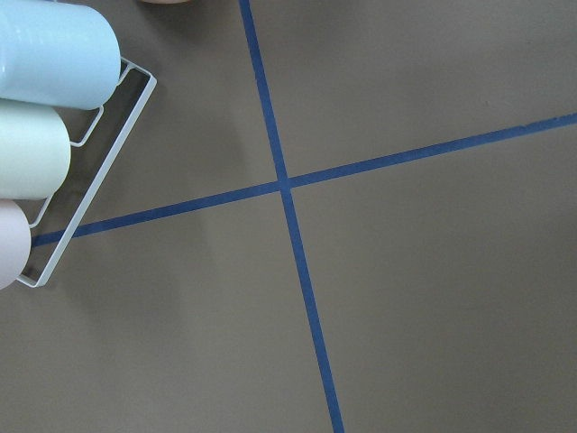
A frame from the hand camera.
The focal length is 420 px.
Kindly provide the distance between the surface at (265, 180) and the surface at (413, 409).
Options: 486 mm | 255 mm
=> 255 mm
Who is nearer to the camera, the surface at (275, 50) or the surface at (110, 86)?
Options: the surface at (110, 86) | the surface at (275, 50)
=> the surface at (110, 86)
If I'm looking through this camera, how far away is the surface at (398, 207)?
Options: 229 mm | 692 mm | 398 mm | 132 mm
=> 398 mm
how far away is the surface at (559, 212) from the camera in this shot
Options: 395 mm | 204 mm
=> 395 mm
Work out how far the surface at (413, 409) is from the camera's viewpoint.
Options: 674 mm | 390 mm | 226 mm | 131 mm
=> 390 mm
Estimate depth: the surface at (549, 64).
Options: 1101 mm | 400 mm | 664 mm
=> 400 mm
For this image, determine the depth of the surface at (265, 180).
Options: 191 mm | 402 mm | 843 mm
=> 402 mm
